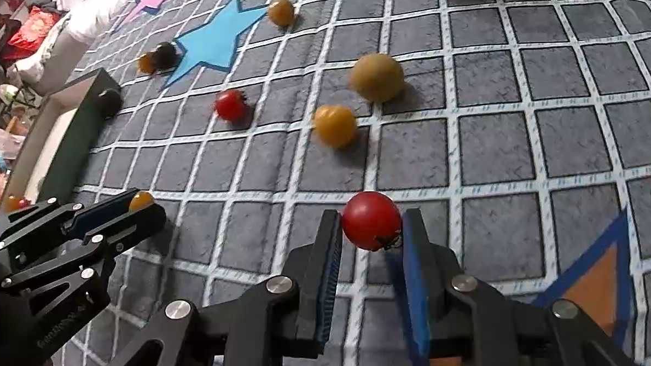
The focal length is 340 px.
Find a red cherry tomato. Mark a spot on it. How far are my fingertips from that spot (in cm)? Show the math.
Where the fingertips would meet: at (372, 229), depth ≈ 12.9 cm
Red cherry tomato: at (371, 220), depth ≈ 11.2 cm
Ahead = object depth − fingertip depth = 11.2 − 12.9 = -1.7 cm
Right of the fingertips ≈ 0.0 cm
Down from the fingertips ≈ -0.8 cm
Distance = √(ahead² + right² + down²) = √((-1.7)² + 0.0² + (-0.8)²) = 1.9 cm
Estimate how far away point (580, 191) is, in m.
0.123
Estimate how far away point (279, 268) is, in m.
0.142
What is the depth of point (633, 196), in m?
0.113
